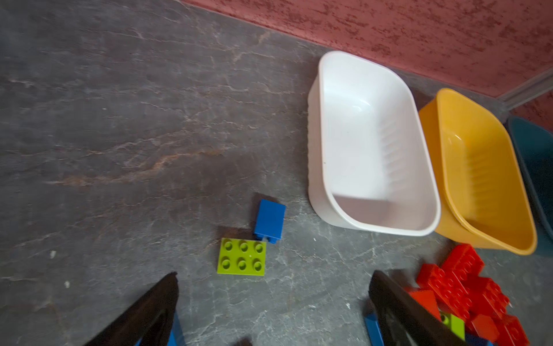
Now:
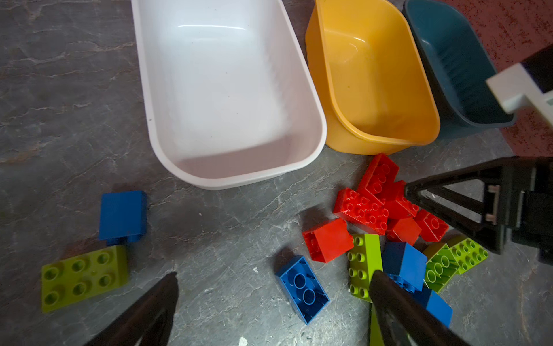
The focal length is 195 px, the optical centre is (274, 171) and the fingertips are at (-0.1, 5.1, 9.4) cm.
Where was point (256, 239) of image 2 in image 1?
[352, 278]
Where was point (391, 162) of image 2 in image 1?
[477, 255]
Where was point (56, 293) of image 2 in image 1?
[230, 262]
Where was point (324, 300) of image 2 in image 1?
out of view
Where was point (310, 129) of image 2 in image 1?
[417, 205]
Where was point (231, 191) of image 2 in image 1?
[338, 229]
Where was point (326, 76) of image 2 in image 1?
[442, 166]
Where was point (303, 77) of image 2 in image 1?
[422, 160]
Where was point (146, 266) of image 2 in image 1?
[272, 265]
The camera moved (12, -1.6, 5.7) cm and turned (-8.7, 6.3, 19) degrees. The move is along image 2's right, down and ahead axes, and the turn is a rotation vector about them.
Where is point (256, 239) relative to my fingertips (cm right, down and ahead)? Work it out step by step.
Match in image 1: (352, 278)
Lens distortion: small
Without the rotation = (352, 278) rotated by (8.7, -6.3, -19) degrees = (347, 215)
Shift in x = 347 - 256 = 91 px
Pixels from centre = 347 - 274 = 73 px
Depth = (focal length * move right - pixels from centre * move ahead) / shift = (195 * 12 - 73 * 5.7) / 91 = (2340 - 416.1) / 91 = 1923.9 / 91 = 21.1 cm
Right of the camera: about -2.0 cm
Down from the camera: about 6.8 cm
Offset = (right, down, depth) - fingertips = (-2.0, 6.8, 21.1) - (-0.1, 5.1, 9.4) = (-1.9, 1.7, 11.7) cm
Between the fingers? no
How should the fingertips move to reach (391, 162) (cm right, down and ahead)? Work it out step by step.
Match in image 1: (477, 255)
Lens distortion: small
Without the rotation = (477, 255) rotated by (8.7, -6.3, -19) degrees = (442, 158)
Shift in x = 442 - 391 = 51 px
Pixels from centre = 442 - 274 = 168 px
Depth = (focal length * move right - pixels from centre * move ahead) / shift = (195 * 12 - 168 * 5.7) / 51 = (2340 - 957.6) / 51 = 1382.4 / 51 = 27.1 cm
Right of the camera = (x - centre x) * depth / focal length = (391 - 274) * 27.1 / 195 = 16.3 cm
Down from the camera = (y - centre y) * depth / focal length = (162 - 171) * 27.1 / 195 = -1.3 cm
Offset = (right, down, depth) - fingertips = (16.3, -1.3, 27.1) - (-0.1, 5.1, 9.4) = (16.4, -6.4, 17.7) cm
Between the fingers? no
